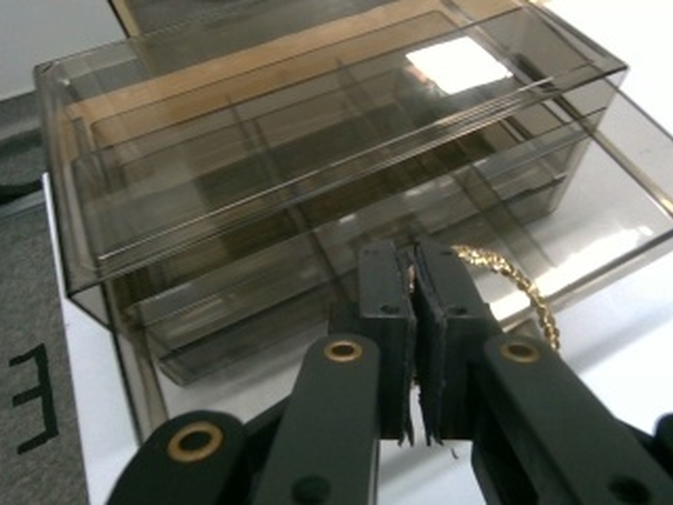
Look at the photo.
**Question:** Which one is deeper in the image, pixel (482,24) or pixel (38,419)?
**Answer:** pixel (38,419)

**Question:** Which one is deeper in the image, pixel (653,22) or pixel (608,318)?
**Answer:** pixel (653,22)

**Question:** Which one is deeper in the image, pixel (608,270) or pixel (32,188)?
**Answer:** pixel (32,188)

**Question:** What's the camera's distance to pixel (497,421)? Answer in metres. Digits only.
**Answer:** 0.071

